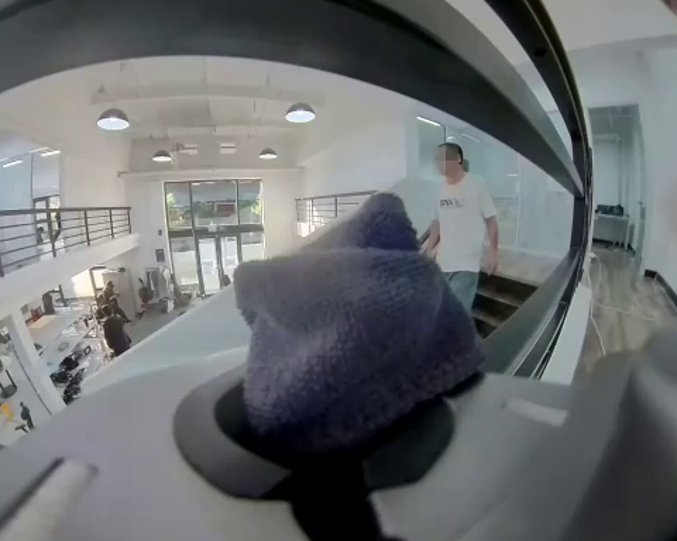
Q: I need to know which of the point at [502, 319] and the point at [274, 240] is farther from the camera. Answer in a sentence.
A: Comparing the point at [502, 319] with the point at [274, 240], the object at greater depth is the point at [274, 240].
Q: Which is farther from the spot the photo was taken from, the point at [285, 223] or the point at [412, 148]? Answer in a sentence.
A: Of the point at [285, 223] and the point at [412, 148], the more remote from the camera is the point at [285, 223].
Q: The point at [165, 130] and the point at [137, 83]: which one is nearer to the camera? Answer in a sentence.
A: Of the point at [137, 83] and the point at [165, 130], the one nearer the lens is the point at [137, 83].
Q: What's the z-distance of the point at [244, 166] from the camera? Answer in a sentence.
A: From where the picture was taken, the point at [244, 166] is about 4.60 metres away.
Q: Calculate the distance from the point at [244, 166] to the point at [412, 148]. Answer in a sentence.
A: A string stretched from the point at [244, 166] to the point at [412, 148] would measure 4.13 metres.
Q: How much distance lies between the point at [165, 130] and the point at [274, 240], point to point? Answer in a sentence.
A: The point at [165, 130] and the point at [274, 240] sit about 4.00 metres from each other.
